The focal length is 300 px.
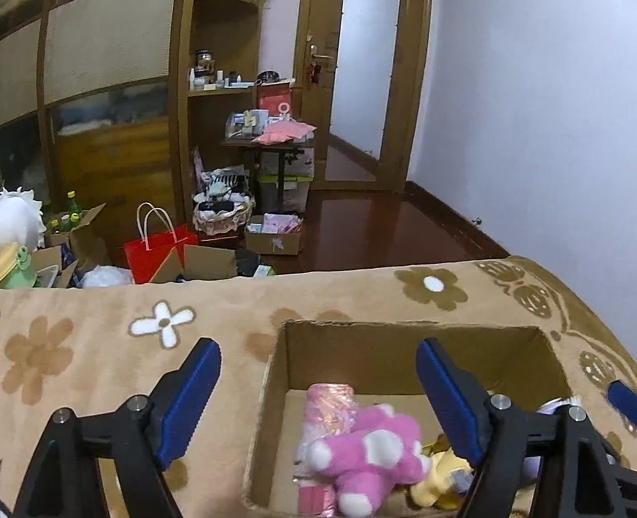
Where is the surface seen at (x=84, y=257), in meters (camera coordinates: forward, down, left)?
(0.841, -0.009, 0.866)

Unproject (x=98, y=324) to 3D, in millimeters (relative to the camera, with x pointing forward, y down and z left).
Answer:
(326, 91, 311)

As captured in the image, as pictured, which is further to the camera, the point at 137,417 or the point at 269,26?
the point at 269,26

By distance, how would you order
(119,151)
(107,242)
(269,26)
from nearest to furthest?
(119,151)
(107,242)
(269,26)

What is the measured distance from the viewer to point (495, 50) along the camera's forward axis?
113.6cm

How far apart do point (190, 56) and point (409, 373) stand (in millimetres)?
1476

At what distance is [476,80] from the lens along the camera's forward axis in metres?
1.35

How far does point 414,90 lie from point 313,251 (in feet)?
4.63

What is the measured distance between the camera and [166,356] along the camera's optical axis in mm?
306

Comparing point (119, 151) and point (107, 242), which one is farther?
point (107, 242)

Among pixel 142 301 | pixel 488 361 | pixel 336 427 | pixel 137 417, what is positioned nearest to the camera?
pixel 137 417

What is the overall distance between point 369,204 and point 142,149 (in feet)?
4.85

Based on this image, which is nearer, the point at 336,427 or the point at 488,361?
the point at 336,427

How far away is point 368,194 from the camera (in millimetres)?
2176

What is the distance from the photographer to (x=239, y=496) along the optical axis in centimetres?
18.7

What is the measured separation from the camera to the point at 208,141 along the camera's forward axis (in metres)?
1.30

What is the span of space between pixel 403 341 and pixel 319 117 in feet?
5.93

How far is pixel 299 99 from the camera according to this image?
1.65 meters

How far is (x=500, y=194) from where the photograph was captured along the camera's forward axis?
1.38m

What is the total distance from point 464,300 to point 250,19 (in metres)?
1.48

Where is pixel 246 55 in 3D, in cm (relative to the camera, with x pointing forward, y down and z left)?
(116.0, -99.1, 35.1)

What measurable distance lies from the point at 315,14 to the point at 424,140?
1.19 m

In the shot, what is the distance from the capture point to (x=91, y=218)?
0.82 metres
